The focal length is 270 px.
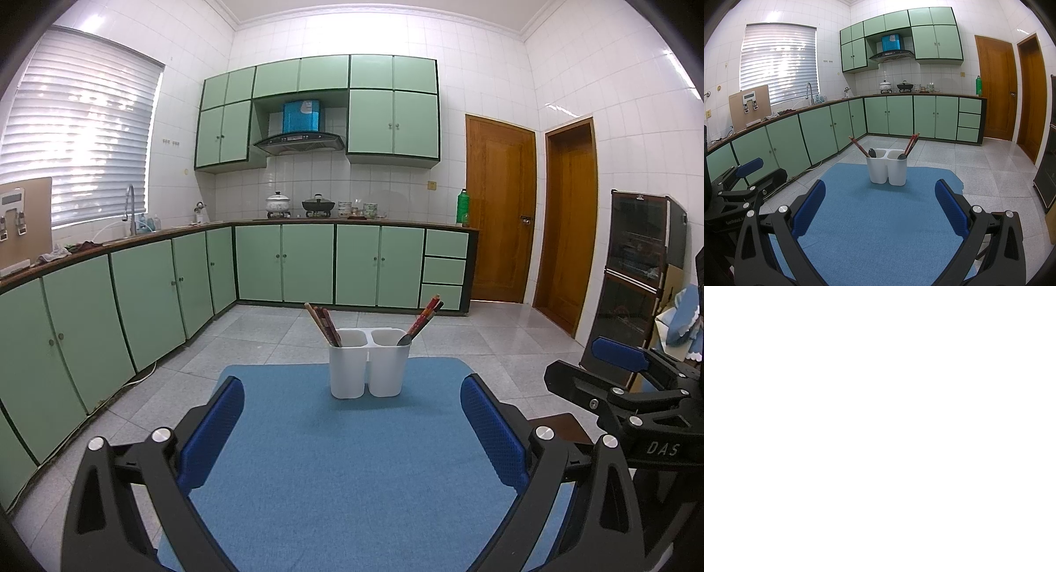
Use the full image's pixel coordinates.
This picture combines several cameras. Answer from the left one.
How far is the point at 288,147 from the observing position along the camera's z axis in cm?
216.4

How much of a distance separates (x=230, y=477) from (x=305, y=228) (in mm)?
2042

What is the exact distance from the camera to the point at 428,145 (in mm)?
1920

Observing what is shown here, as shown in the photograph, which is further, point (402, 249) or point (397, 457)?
point (402, 249)

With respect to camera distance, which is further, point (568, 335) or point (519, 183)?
point (519, 183)

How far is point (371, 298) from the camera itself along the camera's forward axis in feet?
7.51

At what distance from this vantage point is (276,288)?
92.09 inches

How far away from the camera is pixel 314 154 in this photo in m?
2.41

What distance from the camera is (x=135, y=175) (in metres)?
1.41

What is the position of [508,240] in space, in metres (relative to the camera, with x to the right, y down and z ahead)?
(1.684, -0.632, 2.502)

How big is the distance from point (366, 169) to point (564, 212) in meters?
2.15

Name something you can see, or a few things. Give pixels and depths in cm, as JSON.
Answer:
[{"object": "white twin-cup plastic holder", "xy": [375, 367], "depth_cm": 48.7}, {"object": "blue cloth mat", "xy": [353, 458], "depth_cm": 36.0}]

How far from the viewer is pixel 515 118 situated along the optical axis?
204.9 centimetres

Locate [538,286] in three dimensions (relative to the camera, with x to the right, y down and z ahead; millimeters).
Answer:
(2063, -150, 2458)

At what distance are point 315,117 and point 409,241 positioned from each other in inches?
56.91

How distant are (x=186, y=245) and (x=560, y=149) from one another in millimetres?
3596

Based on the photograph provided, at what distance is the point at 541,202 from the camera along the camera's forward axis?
2271mm

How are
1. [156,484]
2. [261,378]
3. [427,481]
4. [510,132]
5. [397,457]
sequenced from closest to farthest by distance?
[156,484] < [427,481] < [397,457] < [261,378] < [510,132]
